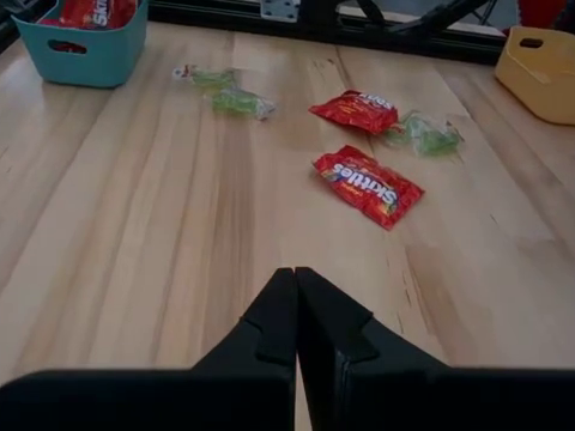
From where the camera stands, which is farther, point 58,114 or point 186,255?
point 58,114

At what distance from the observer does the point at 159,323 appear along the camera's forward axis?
0.210m

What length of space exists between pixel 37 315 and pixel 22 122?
0.645 feet

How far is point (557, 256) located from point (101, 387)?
35.8 centimetres

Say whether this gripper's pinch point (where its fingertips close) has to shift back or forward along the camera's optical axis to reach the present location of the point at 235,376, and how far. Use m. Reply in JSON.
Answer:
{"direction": "back", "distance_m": 0.075}

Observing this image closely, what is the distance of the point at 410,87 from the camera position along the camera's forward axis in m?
0.489

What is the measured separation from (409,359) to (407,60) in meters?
0.566

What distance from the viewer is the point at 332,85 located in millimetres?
459

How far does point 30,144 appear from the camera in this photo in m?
0.295

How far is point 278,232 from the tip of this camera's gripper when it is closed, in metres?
0.167

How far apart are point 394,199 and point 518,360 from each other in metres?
0.135

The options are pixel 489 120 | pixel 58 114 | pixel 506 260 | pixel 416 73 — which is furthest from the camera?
pixel 416 73

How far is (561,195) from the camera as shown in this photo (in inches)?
14.78

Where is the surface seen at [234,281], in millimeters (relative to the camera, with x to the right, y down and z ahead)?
(-34, 41, 239)

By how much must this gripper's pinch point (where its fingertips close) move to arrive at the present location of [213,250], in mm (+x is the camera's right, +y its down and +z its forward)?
(-49, 3, 144)

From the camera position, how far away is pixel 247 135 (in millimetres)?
355

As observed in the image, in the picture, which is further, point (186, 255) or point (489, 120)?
point (489, 120)

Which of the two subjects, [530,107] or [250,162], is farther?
[530,107]

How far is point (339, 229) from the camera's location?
0.291m

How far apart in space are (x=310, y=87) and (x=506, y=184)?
0.727ft

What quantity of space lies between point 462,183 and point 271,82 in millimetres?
227

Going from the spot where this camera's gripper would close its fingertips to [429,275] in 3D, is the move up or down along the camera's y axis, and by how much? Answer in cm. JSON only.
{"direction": "down", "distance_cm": 2.1}

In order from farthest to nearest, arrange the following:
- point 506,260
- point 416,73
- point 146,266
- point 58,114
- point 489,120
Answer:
1. point 416,73
2. point 489,120
3. point 58,114
4. point 506,260
5. point 146,266

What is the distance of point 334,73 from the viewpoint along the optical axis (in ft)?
1.581

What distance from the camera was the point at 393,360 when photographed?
0.197ft

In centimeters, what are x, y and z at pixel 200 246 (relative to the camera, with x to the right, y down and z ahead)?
(-5.8, 2.0, 25.4)

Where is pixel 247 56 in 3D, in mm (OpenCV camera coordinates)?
(-50, -195, 475)
